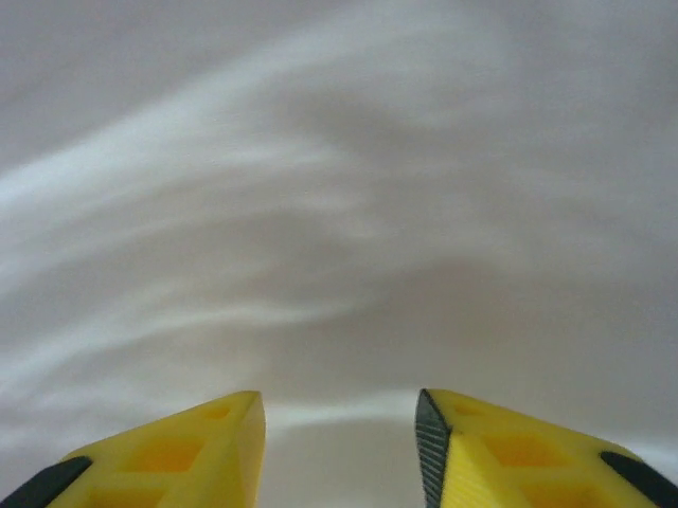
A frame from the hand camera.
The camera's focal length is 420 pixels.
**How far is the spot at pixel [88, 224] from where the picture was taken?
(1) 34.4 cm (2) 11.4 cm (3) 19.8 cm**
(2) 11.4 cm

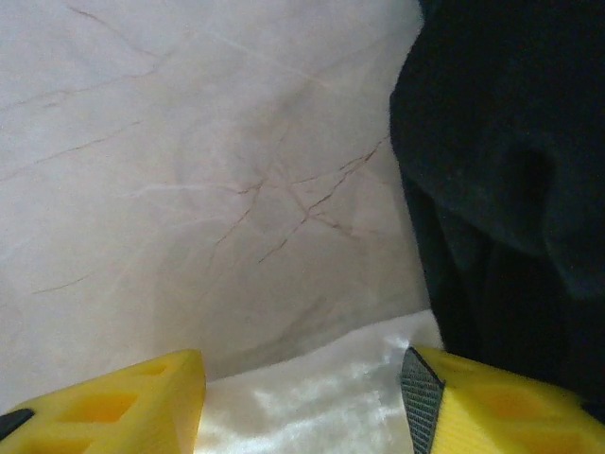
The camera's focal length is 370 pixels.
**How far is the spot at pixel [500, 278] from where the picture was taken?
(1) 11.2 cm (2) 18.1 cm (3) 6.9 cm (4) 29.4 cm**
(3) 6.9 cm

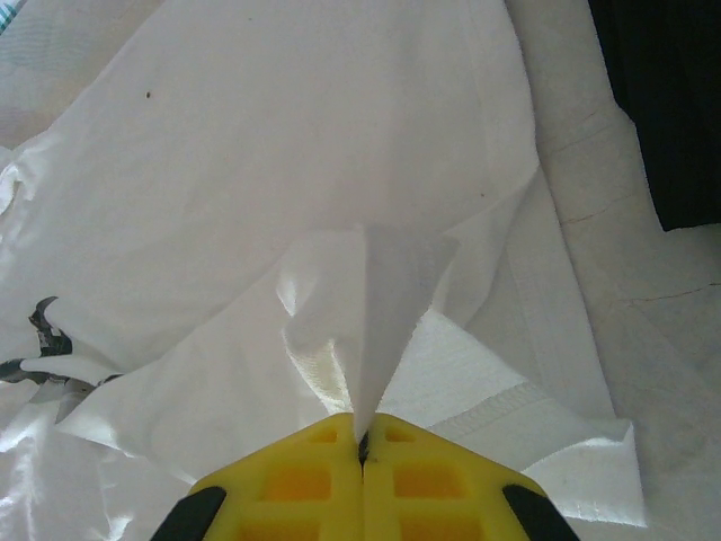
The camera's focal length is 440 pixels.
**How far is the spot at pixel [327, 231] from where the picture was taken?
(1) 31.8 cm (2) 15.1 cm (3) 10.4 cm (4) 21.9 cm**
(4) 21.9 cm

